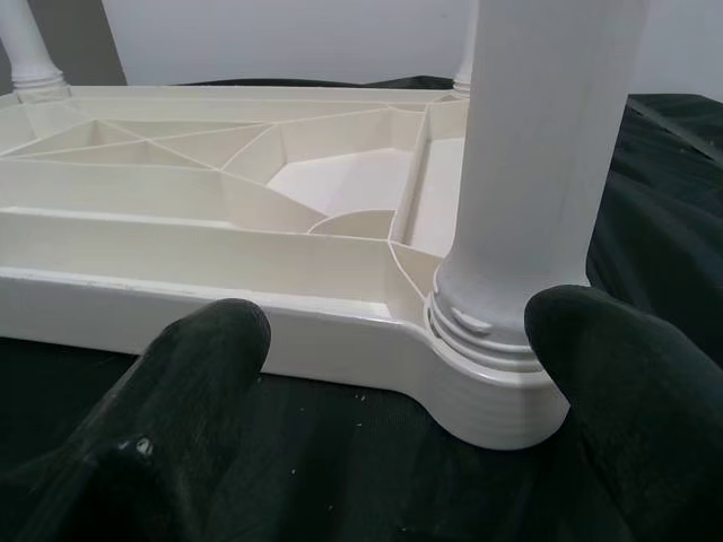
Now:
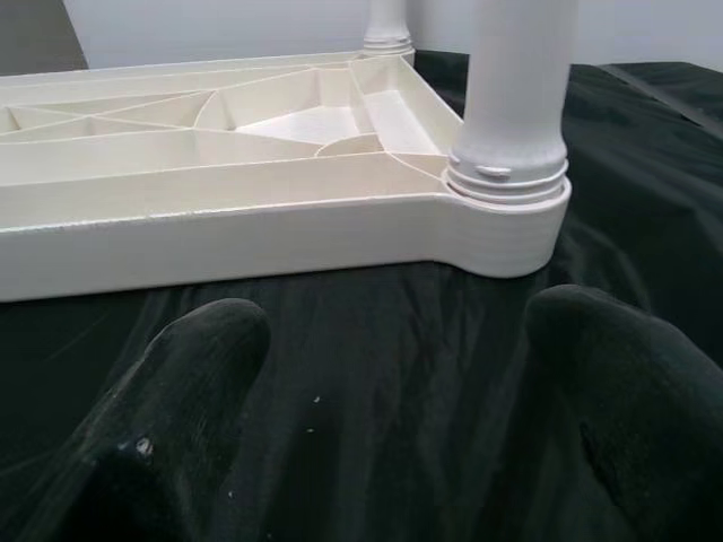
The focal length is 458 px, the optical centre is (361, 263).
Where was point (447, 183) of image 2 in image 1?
moved
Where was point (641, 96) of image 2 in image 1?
[654, 127]
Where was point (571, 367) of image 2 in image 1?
on the gripper
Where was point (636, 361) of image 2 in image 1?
on the gripper
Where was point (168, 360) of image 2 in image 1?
on the gripper
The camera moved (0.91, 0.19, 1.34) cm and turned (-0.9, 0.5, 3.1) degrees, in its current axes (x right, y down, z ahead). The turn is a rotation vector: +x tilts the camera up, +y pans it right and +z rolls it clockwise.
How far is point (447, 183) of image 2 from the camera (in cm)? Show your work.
In image 1: it moved, so can't triangulate
Depth by eye ≈ 19.5 cm
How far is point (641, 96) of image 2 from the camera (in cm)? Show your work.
In image 1: (654, 127)
Lens distortion: small
Corrected for the turn = (654, 127) rotated by (0.9, -0.5, -3.1) degrees = (642, 104)
Shift in y = 104 - 96 = 8 px, too small to triangulate
Depth by eye ≈ 39.2 cm
